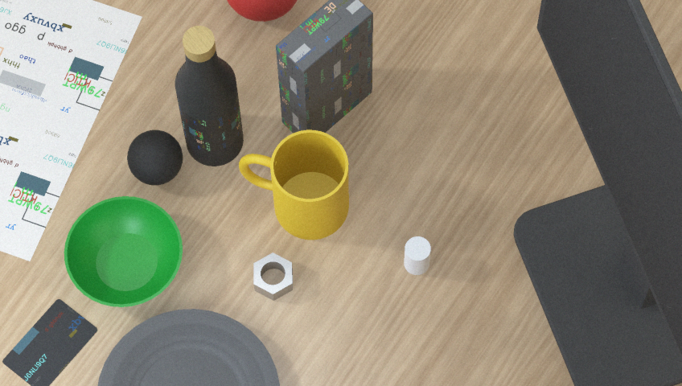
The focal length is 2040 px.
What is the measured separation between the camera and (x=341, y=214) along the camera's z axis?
6.738 ft

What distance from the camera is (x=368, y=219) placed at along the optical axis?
208.6 cm

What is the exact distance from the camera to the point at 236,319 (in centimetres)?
204.6

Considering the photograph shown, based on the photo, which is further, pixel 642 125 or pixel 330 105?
pixel 330 105

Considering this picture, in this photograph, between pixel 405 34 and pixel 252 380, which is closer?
pixel 252 380

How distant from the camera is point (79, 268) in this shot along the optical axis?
2.048 metres

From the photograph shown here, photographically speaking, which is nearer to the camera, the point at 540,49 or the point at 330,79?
the point at 330,79

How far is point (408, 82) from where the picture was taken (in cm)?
214.4

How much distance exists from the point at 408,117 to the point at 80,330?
406 millimetres

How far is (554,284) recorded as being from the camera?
6.714ft

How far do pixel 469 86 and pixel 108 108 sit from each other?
1.242ft

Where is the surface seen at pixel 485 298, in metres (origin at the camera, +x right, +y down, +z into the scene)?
(0.145, 0.106, 2.052)

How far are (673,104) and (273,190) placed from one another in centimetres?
49.3

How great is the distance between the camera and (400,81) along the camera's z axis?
84.44 inches

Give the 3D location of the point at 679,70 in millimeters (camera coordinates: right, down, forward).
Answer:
(356, -129, 2147)

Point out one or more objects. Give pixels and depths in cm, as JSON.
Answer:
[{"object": "card", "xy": [50, 345], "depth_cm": 203.6}, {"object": "mug", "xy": [306, 177], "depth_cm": 210.0}]

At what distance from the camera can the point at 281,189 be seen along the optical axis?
198.7cm

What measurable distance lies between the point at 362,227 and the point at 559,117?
24.0cm
